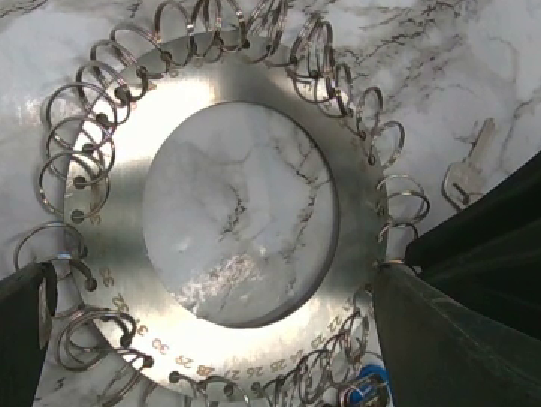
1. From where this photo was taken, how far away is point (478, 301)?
roughly 22.9 cm
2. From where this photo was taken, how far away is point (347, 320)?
roughly 25.5 cm
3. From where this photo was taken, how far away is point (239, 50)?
roughly 22.7 cm
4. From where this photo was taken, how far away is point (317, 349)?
roughly 24.6 cm
